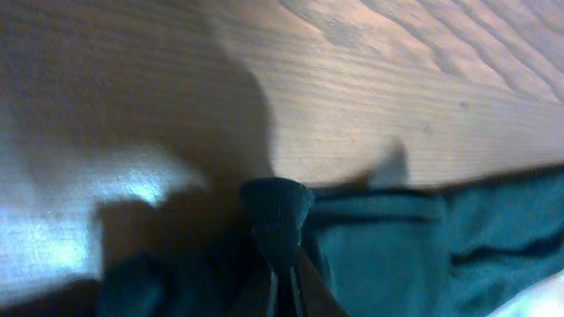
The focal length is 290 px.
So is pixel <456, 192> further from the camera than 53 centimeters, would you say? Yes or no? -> no
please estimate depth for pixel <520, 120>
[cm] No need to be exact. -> 24 centimeters
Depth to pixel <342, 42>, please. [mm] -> 133 millimeters
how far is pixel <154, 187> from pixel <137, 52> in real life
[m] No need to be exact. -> 0.05 meters
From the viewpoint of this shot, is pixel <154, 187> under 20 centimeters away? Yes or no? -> yes
